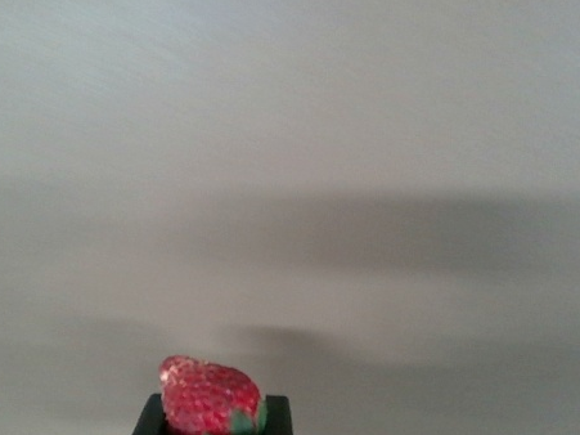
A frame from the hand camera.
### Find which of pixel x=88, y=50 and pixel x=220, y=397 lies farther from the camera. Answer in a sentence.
It would be pixel x=88, y=50.

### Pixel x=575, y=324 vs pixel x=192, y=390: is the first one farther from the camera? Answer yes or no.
yes

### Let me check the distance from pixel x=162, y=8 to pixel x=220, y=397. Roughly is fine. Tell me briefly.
roughly 14 centimetres

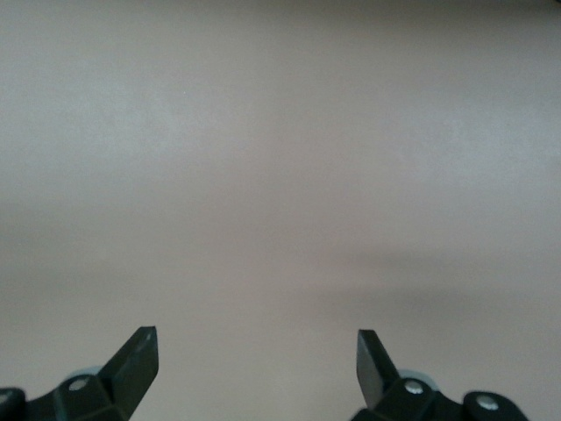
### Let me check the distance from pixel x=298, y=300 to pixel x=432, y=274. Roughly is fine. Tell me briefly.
roughly 24 centimetres

